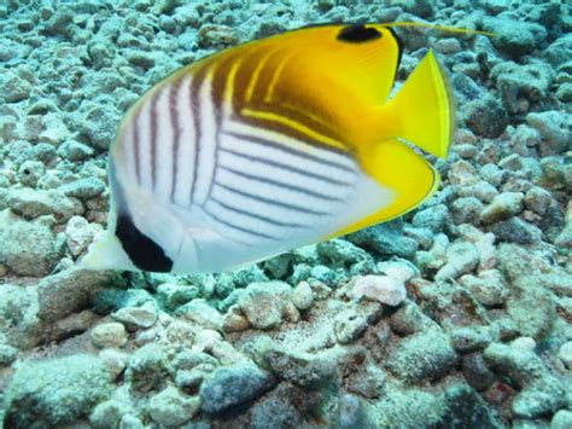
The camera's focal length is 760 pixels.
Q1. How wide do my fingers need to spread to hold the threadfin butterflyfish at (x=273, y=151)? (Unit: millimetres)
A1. Just about 76 millimetres.

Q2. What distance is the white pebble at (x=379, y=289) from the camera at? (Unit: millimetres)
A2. That's 411 millimetres.

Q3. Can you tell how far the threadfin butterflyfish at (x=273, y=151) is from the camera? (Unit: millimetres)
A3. Estimated at 274 millimetres.

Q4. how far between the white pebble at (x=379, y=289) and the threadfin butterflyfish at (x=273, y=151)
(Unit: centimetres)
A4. I get 16.0 centimetres.

